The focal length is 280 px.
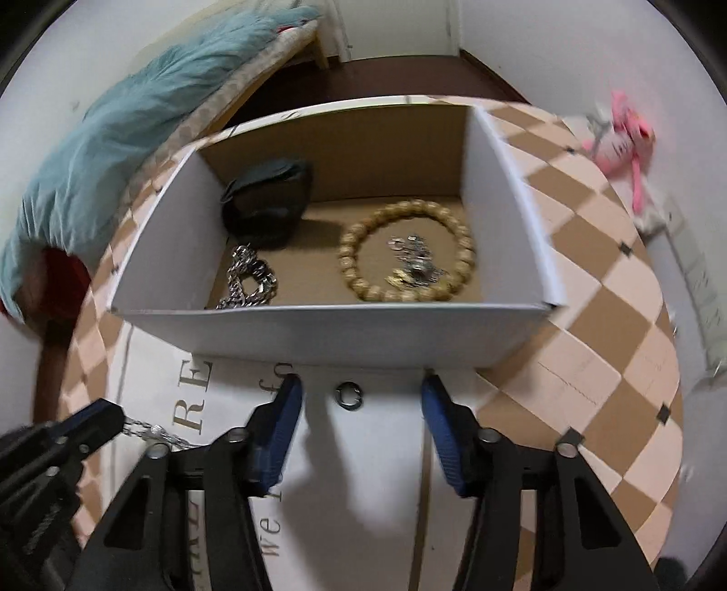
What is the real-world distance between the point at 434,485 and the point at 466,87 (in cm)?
173.4

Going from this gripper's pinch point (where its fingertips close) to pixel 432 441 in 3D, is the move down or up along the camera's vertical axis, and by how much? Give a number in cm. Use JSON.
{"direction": "down", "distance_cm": 2.3}

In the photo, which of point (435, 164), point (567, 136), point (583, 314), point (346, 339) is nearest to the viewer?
point (346, 339)

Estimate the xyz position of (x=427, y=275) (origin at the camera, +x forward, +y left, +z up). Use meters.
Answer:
(0.147, -0.036, 0.018)

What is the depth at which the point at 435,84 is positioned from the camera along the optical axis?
3.760 feet

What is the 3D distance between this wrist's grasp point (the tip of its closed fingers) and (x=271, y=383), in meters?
0.049

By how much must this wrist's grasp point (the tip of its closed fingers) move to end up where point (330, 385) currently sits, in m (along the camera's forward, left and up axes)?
(0.005, 0.017, -0.001)

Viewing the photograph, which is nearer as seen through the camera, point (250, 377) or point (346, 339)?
point (346, 339)

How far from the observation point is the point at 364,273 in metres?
0.155

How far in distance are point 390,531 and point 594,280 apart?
0.182 meters

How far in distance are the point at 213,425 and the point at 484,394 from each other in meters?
0.144

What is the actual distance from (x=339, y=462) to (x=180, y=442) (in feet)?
0.332

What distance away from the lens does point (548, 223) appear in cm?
15.2

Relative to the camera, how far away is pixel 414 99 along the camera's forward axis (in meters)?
0.245

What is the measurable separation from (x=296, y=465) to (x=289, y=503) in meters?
0.022

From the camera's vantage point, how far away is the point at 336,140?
0.140 meters

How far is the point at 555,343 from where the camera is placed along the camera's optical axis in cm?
12.1

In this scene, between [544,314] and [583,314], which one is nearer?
[544,314]

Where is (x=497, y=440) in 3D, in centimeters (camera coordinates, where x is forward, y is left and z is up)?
(7.0, -4.0, -3.9)

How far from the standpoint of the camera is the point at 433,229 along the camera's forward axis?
6.32 inches

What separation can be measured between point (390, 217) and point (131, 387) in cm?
22.2

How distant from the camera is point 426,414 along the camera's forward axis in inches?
4.35

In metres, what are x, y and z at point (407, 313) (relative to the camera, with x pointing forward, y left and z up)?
(0.071, -0.012, -0.001)

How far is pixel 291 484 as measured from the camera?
11.5cm

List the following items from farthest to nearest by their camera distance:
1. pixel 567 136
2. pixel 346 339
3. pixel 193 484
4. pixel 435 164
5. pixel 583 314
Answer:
pixel 567 136
pixel 435 164
pixel 583 314
pixel 346 339
pixel 193 484

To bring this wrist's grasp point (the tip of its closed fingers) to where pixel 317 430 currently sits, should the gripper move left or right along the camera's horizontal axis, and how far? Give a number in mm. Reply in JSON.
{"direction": "left", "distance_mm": 22}

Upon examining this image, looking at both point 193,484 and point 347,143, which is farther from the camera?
point 347,143
